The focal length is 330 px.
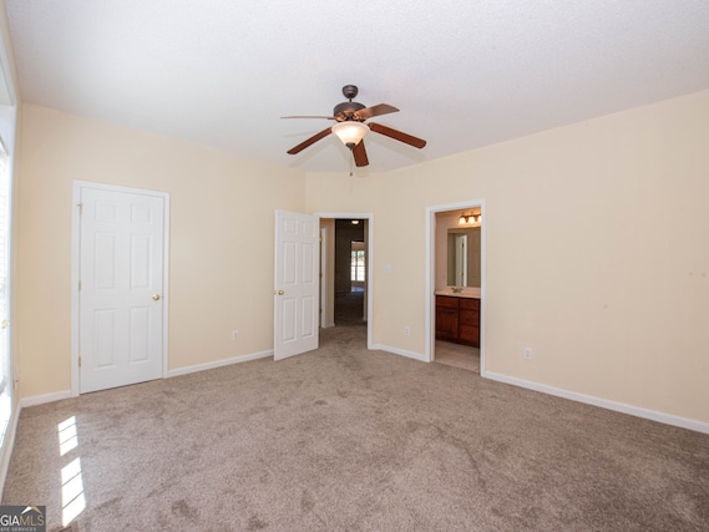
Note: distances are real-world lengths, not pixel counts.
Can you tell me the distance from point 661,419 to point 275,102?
3993 millimetres

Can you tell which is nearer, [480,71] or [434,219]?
[480,71]

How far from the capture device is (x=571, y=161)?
303 cm

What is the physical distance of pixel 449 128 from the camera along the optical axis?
3182 millimetres

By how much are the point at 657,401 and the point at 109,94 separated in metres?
5.00

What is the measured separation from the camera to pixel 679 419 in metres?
2.49

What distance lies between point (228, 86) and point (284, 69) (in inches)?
21.1

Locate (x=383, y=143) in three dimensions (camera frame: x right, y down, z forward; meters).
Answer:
(0.32, -1.32, 3.59)

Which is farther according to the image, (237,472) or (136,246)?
(136,246)

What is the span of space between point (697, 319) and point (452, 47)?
2.66 m

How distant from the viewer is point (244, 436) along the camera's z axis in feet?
7.93

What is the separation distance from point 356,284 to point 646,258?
11236 mm

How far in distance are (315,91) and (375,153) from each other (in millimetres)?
1480

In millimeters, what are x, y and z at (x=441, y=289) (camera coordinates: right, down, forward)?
(1434, 385, 5392)

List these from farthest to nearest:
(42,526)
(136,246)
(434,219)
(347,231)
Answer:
(347,231), (434,219), (136,246), (42,526)

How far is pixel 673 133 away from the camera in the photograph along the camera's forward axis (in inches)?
99.2

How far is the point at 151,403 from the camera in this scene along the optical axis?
118 inches

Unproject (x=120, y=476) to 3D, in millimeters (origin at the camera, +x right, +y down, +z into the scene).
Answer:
(-1358, 1225, 1985)

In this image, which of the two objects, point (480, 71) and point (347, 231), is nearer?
point (480, 71)

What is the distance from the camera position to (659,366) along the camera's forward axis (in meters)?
2.58

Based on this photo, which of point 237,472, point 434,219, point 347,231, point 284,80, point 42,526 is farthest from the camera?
point 347,231

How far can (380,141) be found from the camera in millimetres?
3523

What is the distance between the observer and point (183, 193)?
3729 millimetres
